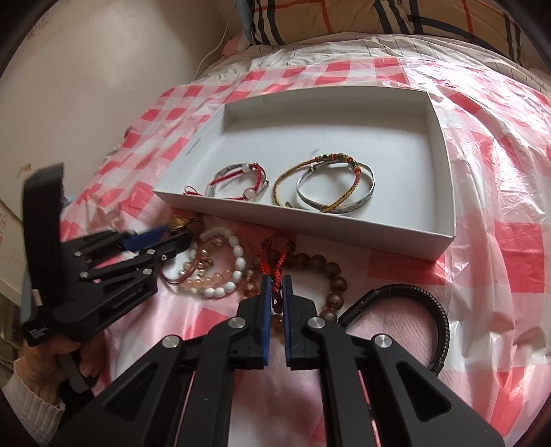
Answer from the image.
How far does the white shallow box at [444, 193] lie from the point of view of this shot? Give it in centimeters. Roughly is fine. The white shallow box at [444, 193] sits about 11 centimeters away.
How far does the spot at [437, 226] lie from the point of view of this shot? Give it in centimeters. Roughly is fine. The spot at [437, 226] sits about 12 centimeters away.
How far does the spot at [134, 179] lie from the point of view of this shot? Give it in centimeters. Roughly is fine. The spot at [134, 179] sits about 32 centimeters away.
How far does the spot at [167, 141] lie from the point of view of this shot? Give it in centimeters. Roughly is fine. The spot at [167, 141] sits about 36 centimeters away.
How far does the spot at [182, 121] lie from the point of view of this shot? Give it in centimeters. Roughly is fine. The spot at [182, 121] sits about 41 centimeters away.
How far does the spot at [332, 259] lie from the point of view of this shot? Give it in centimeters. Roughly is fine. The spot at [332, 259] sits about 14 centimeters away.
